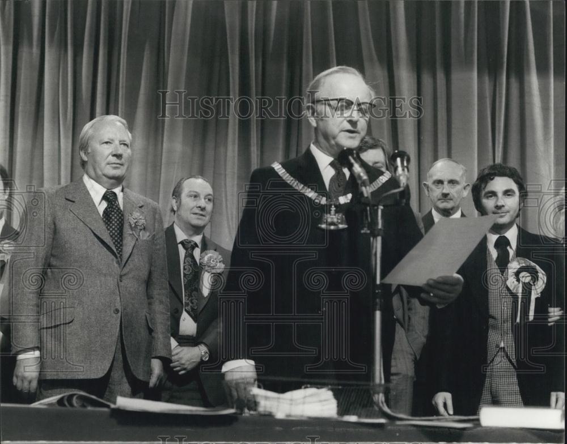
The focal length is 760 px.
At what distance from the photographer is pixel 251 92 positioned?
11.1 ft

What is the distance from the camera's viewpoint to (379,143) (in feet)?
11.1

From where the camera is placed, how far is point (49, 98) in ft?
11.0

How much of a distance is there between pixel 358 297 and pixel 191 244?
2.50 feet

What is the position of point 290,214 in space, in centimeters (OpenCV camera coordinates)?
(3, -3, 331)

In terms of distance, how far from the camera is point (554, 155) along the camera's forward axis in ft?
11.3

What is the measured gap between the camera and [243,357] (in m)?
3.26

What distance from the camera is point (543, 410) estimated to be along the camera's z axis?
316 centimetres

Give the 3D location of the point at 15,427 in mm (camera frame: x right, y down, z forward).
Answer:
(-873, 668, 2461)

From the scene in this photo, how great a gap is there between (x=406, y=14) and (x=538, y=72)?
0.67 m

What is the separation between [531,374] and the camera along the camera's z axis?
333cm

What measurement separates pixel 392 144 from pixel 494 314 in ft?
2.88

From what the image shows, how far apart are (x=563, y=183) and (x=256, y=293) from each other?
149cm

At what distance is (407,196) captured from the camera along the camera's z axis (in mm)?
3137

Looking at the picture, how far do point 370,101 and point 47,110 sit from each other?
4.70ft

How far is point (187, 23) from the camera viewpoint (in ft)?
11.2

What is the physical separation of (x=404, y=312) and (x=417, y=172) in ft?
2.06

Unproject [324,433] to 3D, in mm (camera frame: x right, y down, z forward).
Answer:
(137, 706, 2521)
